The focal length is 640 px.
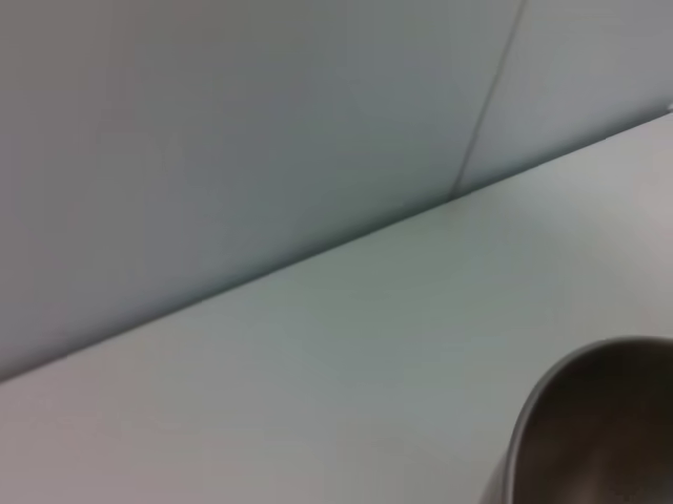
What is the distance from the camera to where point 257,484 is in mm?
324

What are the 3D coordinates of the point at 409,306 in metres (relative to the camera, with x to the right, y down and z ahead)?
(0.054, 0.035, 0.433)

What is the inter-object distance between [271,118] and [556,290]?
0.246m

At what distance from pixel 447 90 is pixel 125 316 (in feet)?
0.862

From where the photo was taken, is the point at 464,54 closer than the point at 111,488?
No

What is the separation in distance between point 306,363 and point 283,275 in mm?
74

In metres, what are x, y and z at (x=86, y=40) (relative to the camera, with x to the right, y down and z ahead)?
(-0.100, -0.088, 0.265)

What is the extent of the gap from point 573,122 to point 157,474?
0.498m

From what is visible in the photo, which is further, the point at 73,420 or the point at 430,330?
the point at 430,330

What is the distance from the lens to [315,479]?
332mm

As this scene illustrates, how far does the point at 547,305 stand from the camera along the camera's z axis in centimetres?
45.3

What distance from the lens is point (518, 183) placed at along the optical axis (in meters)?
0.564

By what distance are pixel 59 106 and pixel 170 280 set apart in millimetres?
142

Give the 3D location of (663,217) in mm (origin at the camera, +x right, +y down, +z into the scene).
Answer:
(286, -32, 556)

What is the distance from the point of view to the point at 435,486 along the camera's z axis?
338 millimetres

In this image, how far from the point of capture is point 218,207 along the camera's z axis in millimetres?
377

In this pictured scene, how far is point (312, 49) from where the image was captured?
0.345 m

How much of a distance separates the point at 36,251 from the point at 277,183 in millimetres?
143

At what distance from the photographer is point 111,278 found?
1.185 ft

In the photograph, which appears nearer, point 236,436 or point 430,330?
point 236,436

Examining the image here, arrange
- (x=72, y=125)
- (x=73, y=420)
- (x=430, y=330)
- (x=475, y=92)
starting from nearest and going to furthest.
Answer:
(x=72, y=125) → (x=73, y=420) → (x=430, y=330) → (x=475, y=92)

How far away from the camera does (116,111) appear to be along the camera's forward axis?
0.968 ft

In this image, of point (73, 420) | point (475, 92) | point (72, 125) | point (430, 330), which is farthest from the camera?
point (475, 92)
